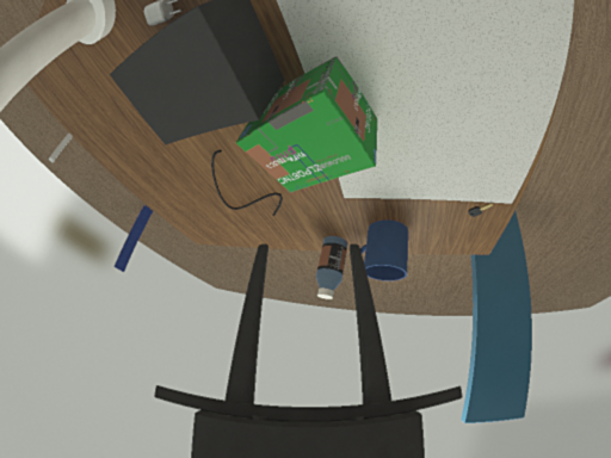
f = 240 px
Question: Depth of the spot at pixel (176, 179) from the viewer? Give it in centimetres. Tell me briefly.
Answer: Depth: 43.7 cm.

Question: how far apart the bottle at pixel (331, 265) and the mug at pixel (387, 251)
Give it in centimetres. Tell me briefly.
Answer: approx 12.8 cm

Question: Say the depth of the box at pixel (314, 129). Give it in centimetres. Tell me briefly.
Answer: Around 18.2 cm.

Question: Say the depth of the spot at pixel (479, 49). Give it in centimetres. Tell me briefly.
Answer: About 13.4 cm from the camera.

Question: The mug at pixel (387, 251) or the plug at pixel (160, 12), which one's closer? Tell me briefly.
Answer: The plug is closer to the camera.

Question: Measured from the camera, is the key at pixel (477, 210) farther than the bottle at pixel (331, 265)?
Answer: nope

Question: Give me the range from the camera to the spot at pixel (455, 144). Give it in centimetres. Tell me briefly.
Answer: 23.6 cm.

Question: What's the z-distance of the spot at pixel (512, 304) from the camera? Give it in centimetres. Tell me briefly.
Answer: Estimated at 85.6 cm.

